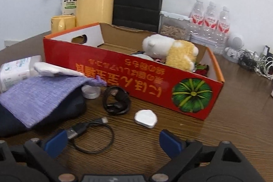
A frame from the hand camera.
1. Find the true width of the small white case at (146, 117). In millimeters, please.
Approximately 32 millimeters
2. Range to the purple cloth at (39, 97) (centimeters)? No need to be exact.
Approximately 17 centimeters
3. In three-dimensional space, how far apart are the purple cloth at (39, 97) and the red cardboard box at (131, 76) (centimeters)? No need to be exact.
Approximately 14 centimeters
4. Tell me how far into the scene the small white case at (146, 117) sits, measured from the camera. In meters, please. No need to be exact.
Approximately 0.21 meters
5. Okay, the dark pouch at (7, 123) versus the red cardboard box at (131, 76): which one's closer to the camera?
The dark pouch
